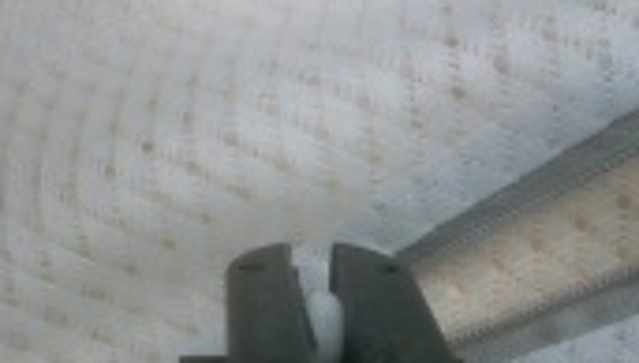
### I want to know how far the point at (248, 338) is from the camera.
I'd say 7.9 centimeters.

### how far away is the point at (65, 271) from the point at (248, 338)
Approximately 5.8 centimeters.

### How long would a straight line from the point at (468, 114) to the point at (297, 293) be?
About 5.5 centimeters, straight-line.

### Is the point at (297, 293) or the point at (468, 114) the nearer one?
The point at (297, 293) is closest.

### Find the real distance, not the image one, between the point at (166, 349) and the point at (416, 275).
I get 3.9 centimeters.

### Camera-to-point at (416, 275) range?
Roughly 12.4 centimeters.

